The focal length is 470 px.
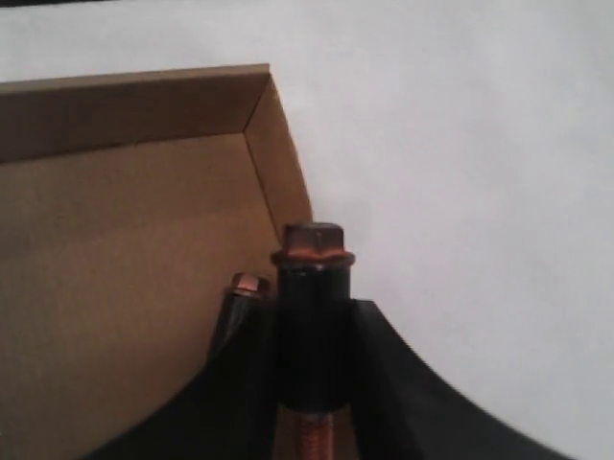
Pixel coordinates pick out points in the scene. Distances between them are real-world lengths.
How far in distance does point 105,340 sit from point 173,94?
0.094 meters

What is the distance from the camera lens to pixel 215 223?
205 mm

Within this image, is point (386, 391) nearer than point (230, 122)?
Yes

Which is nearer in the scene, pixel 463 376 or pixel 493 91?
pixel 463 376

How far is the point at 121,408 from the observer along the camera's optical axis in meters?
0.173

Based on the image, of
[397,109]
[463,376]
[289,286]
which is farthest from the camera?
[397,109]

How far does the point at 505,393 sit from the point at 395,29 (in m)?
0.207

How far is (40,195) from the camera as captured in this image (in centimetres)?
18.2

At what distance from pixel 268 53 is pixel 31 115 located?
0.120 meters

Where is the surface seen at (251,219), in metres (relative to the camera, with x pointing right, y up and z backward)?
(-0.025, -0.005, -0.212)

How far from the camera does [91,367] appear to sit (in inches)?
6.79

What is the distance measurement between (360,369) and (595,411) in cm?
22.4

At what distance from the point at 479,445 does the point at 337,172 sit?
18.3 centimetres

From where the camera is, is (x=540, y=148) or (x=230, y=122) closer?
(x=230, y=122)

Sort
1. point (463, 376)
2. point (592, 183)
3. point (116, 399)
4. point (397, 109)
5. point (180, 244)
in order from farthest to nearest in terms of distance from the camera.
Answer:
point (592, 183) → point (397, 109) → point (463, 376) → point (180, 244) → point (116, 399)

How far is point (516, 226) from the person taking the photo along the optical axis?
0.271 metres

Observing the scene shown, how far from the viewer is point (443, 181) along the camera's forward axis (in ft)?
0.857

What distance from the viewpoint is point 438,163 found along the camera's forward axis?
0.865 feet

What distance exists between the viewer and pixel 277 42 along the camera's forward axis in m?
0.246

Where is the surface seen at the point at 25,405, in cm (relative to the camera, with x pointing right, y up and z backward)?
(-9.6, -6.7, -16.2)

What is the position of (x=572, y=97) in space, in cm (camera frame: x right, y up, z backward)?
(17.7, 7.5, -32.0)

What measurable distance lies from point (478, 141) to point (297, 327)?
211mm

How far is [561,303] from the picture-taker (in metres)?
0.267
